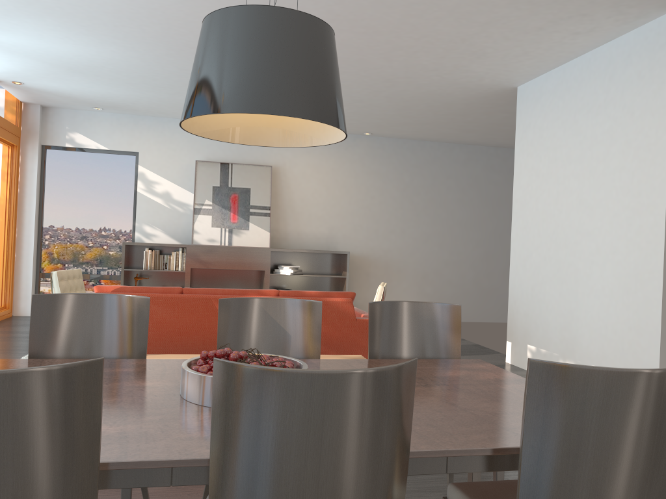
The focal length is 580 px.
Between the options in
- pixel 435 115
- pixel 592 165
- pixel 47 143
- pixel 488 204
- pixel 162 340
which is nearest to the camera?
pixel 162 340

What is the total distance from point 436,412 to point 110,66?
19.8ft

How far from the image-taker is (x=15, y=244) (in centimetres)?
846

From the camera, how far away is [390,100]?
7.43 meters

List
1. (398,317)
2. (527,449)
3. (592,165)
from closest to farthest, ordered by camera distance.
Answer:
(527,449) < (398,317) < (592,165)

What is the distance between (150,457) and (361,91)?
6.26 m

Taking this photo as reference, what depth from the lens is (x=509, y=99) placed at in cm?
712

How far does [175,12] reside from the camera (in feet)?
16.0

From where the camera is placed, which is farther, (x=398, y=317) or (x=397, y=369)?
(x=398, y=317)

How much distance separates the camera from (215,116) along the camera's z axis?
2.14 meters

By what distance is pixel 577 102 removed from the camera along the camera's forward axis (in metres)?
5.50

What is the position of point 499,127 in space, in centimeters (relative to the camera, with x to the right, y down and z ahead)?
(250, -177, 869)

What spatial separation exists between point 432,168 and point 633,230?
555 centimetres

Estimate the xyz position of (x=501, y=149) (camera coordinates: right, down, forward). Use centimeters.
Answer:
(303, -170, 1037)

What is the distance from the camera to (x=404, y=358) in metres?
2.85

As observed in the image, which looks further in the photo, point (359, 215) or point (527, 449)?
point (359, 215)

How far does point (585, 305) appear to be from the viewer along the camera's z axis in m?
5.26

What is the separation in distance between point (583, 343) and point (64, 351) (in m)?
4.44

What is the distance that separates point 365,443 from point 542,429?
0.48 m

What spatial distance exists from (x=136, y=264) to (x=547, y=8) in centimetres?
677

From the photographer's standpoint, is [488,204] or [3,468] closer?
[3,468]

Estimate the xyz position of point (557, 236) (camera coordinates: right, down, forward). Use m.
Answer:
(2.23, -0.08, 5.72)

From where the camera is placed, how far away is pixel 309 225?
31.5 feet
